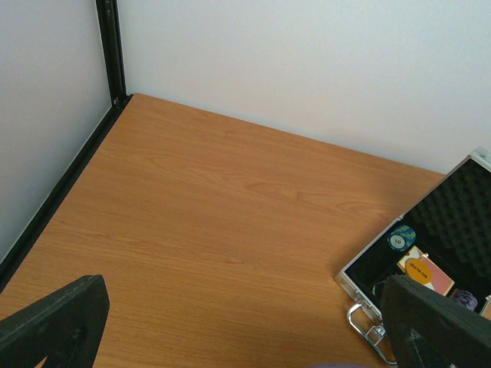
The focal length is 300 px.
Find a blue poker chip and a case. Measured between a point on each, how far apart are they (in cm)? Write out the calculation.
Blue poker chip: pixel (401, 238), depth ≈ 58.1 cm
Case: pixel (447, 226), depth ≈ 53.9 cm
Offset in the image plane ≈ 6.8 cm
Depth offset = 58.1 - 53.9 = 4.2 cm
Straight-line distance = √(offset in the image plane² + depth offset²) = √(6.8² + 4.2²) = 8.0 cm
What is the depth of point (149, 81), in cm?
70.9
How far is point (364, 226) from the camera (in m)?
0.620
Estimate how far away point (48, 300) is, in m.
0.073
